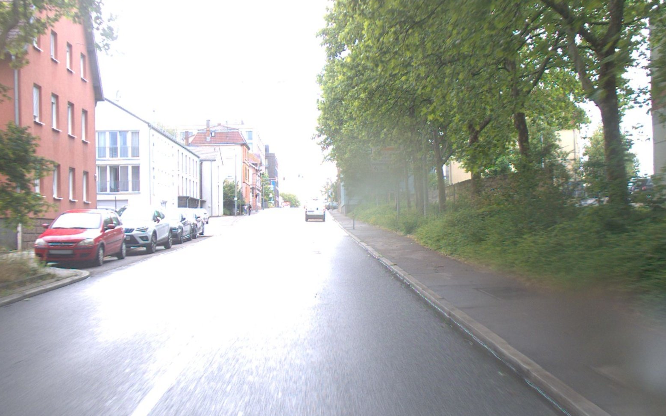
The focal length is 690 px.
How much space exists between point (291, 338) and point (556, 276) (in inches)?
230

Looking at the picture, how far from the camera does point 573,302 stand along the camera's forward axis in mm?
10049

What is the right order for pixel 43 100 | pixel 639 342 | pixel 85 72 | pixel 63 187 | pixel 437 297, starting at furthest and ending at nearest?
pixel 85 72
pixel 63 187
pixel 43 100
pixel 437 297
pixel 639 342

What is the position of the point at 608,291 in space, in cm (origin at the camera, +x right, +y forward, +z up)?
(393, 984, -114)

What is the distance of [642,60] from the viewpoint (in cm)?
777

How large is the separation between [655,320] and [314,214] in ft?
203

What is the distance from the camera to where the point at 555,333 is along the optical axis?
25.8ft

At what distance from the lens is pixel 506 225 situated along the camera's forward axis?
55.3 ft

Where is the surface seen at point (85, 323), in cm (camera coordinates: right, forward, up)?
(-327, 909, -145)

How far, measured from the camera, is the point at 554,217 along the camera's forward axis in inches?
599

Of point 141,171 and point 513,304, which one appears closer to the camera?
point 513,304

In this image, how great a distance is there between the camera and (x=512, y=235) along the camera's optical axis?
622 inches

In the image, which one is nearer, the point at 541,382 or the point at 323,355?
the point at 541,382

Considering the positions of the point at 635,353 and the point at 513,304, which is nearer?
the point at 635,353

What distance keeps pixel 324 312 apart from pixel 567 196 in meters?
9.92

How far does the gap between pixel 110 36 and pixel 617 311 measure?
40.7 ft

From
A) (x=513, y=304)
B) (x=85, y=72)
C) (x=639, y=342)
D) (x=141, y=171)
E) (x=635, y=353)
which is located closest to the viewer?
(x=635, y=353)

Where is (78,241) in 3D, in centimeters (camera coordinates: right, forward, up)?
(-642, 1740, -82)

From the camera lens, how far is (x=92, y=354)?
23.7ft

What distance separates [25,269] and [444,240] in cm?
1160

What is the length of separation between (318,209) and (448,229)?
48.0 metres

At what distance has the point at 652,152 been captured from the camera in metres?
27.4

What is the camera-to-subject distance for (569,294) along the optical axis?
10.6 meters
